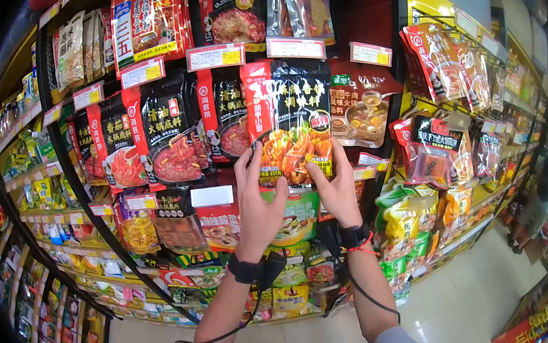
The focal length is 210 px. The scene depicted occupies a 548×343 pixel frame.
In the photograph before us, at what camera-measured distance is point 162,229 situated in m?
0.573

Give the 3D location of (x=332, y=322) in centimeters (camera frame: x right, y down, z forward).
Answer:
(36.3, 98.1, 103.7)

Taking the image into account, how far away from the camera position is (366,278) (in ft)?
0.944

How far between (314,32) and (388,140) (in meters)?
0.311

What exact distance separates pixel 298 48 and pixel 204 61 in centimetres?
15.6

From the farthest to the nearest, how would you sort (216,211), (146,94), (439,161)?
(216,211) → (439,161) → (146,94)

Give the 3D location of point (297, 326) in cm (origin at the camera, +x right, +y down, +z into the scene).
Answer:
(13.9, 101.8, 107.1)

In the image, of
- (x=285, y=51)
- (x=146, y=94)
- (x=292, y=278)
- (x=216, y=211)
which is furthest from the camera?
(x=292, y=278)

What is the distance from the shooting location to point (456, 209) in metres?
0.475

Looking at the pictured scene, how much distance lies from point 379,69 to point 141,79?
476 millimetres

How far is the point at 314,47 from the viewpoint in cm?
29.8

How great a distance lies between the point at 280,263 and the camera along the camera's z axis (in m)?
0.304

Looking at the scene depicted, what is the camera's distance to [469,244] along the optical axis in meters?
1.050

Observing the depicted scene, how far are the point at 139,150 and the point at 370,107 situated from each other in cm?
51.3

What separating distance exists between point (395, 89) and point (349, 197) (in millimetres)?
282

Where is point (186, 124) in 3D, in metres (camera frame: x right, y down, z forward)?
(-0.167, -0.088, 0.359)

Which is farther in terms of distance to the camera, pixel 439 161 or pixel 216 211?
pixel 216 211

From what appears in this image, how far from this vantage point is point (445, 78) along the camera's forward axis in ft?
0.871

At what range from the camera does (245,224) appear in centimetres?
28.9

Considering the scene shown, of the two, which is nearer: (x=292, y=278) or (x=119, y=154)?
(x=119, y=154)

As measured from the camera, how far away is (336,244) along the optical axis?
34.5 centimetres

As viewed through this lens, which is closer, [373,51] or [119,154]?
[373,51]

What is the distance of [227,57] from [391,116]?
37.8 centimetres
